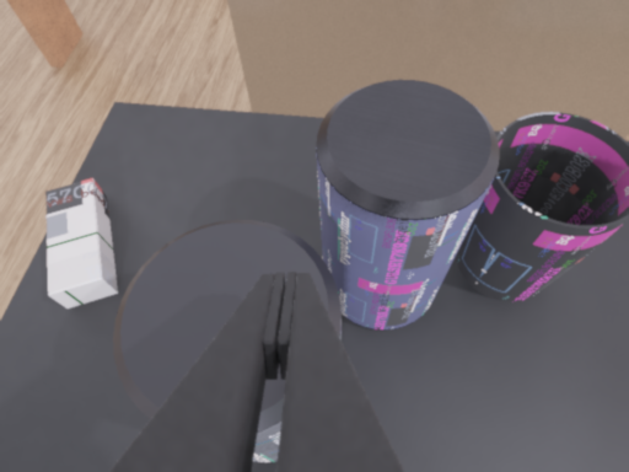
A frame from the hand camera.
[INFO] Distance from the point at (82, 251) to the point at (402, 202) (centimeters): 19.9 cm
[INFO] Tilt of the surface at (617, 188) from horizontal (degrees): 88°
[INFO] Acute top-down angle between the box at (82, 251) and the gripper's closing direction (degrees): 72°
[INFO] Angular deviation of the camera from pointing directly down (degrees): 30°
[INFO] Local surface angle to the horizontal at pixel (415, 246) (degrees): 90°
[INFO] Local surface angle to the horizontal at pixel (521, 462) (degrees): 0°
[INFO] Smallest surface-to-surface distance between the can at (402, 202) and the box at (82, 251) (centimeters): 12.4 cm
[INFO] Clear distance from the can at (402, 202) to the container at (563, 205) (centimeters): 1.0 cm
